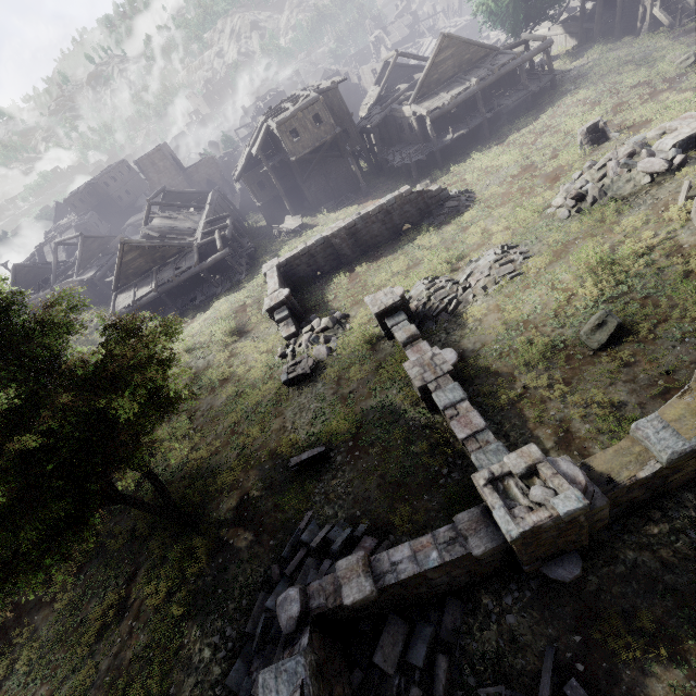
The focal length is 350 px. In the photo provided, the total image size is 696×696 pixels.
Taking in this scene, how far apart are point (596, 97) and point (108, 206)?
71929 mm

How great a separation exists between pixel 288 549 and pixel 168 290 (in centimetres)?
2569

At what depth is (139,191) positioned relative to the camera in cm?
6644

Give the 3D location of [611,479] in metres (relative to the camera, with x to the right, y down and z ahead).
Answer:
(4.85, 2.41, 6.41)

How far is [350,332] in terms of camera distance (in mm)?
17312

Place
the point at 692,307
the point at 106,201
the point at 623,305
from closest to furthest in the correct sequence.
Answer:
the point at 692,307
the point at 623,305
the point at 106,201

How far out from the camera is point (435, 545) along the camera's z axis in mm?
6738

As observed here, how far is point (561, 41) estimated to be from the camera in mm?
38938

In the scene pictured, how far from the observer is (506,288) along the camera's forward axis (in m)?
14.3

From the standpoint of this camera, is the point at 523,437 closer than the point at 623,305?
Yes

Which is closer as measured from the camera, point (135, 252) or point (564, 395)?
point (564, 395)

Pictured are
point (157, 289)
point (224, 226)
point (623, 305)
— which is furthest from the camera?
point (224, 226)

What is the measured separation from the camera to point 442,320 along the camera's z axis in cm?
1492

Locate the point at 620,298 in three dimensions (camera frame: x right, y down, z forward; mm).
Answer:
(8397, -1525, 10727)

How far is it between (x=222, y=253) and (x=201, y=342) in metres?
9.08

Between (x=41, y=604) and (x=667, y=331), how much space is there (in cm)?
2170

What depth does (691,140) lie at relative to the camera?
13.6 metres

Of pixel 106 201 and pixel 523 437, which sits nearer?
pixel 523 437

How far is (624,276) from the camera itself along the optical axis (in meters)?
11.2

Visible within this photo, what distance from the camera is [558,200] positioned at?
16.0m

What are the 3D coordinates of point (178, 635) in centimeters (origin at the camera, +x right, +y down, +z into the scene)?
(-457, 777, 940)

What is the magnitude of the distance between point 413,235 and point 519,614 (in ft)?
65.0

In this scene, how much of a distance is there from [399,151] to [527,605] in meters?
32.7
